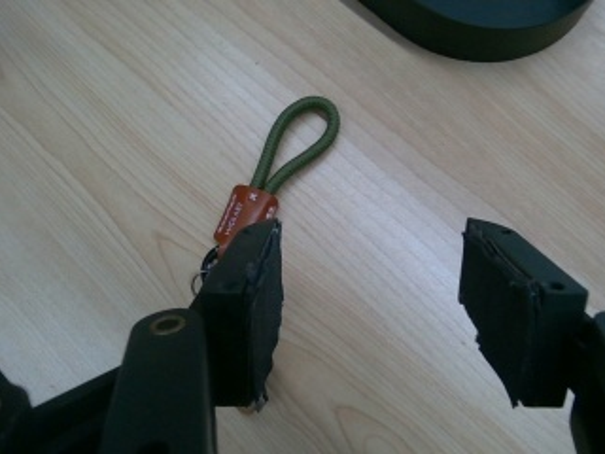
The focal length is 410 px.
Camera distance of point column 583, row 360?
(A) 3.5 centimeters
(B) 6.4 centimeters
B
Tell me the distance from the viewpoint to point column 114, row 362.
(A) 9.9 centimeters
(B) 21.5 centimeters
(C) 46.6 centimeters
B
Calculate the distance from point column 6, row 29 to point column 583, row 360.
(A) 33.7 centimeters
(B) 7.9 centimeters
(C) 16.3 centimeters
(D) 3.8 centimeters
A
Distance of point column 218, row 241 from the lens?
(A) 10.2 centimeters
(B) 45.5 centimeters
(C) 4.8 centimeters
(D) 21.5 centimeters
D
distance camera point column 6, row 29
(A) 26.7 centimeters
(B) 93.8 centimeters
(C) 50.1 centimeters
A
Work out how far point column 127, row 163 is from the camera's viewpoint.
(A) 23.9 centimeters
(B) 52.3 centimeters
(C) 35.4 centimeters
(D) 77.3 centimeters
A
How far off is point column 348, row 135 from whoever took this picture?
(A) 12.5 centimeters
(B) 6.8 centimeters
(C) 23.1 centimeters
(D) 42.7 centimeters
C
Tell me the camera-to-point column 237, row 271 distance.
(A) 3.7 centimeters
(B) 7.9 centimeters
B
